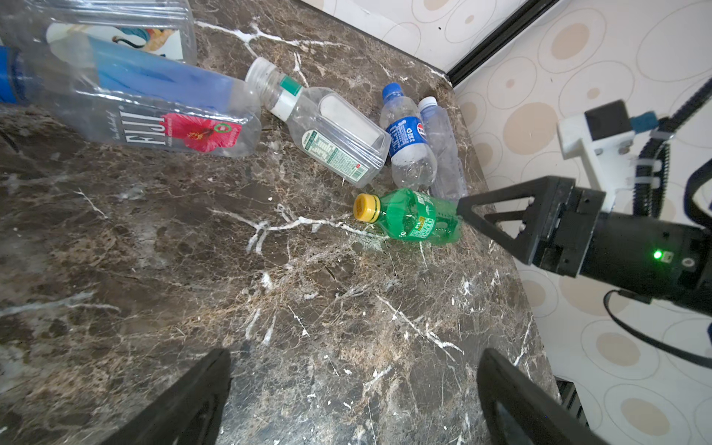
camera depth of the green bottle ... 293 mm.
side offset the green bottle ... Right: 75 mm.
